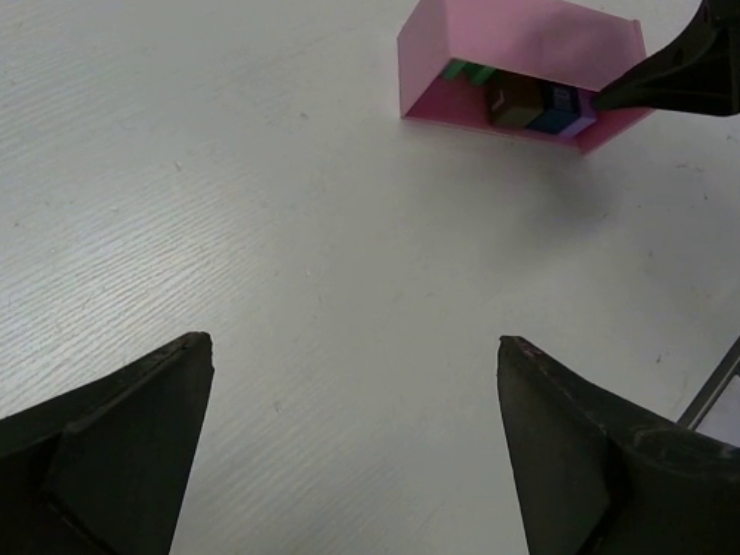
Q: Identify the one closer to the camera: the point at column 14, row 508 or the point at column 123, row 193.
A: The point at column 14, row 508.
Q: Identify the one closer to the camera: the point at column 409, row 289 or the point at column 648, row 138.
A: The point at column 409, row 289.
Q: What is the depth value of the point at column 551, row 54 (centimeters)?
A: Approximately 38.3 centimeters.
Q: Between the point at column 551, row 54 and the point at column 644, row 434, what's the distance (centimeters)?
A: Approximately 35.5 centimeters.
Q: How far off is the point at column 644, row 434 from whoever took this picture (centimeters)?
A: Approximately 8.2 centimeters.
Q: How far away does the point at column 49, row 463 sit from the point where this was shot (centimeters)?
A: Approximately 7.7 centimeters.
